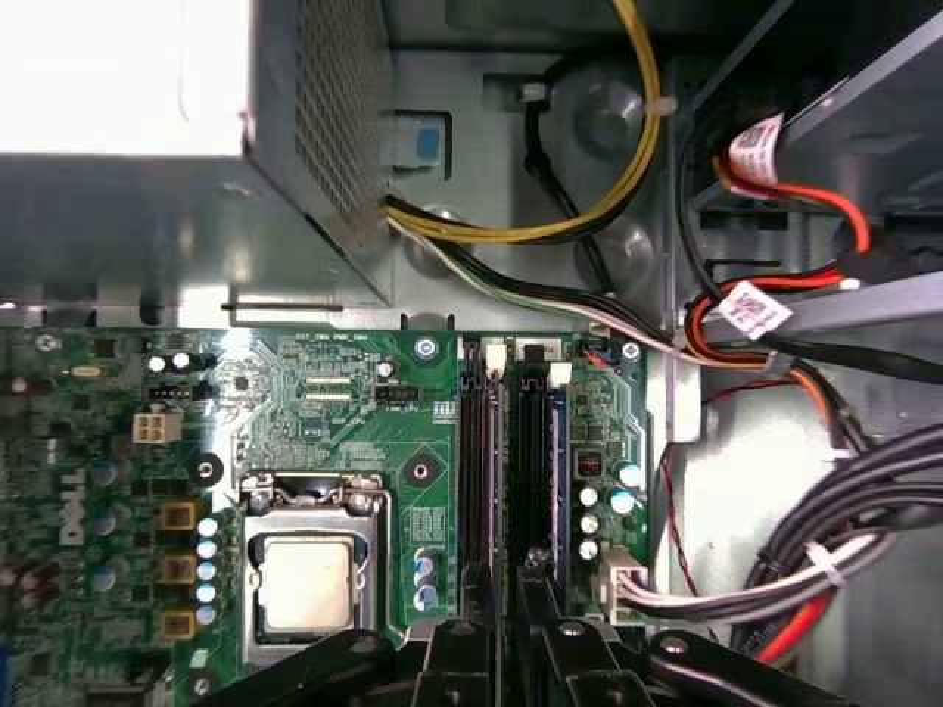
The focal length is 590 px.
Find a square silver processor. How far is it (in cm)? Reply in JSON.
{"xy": [305, 589], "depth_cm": 19.8}
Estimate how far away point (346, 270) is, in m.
0.142
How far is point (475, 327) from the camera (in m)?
0.215
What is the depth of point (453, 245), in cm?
19.7
